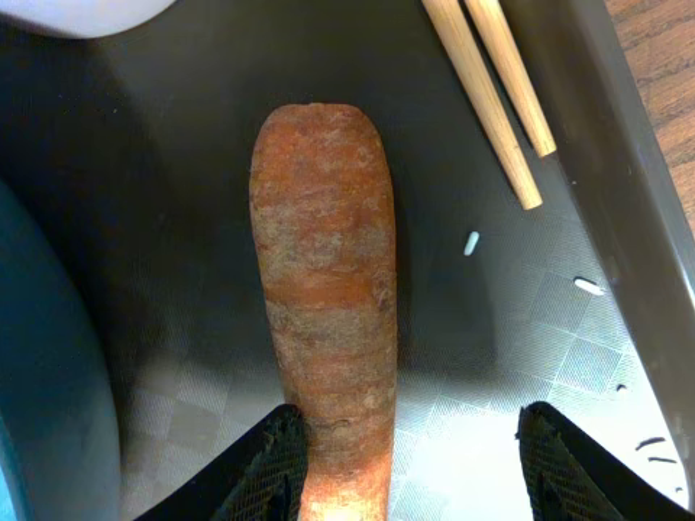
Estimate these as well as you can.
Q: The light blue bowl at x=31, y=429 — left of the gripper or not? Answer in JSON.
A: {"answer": true}
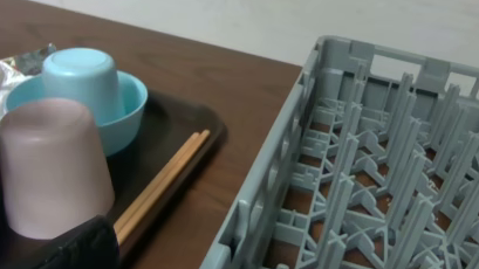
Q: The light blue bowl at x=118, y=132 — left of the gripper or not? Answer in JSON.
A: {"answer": true}
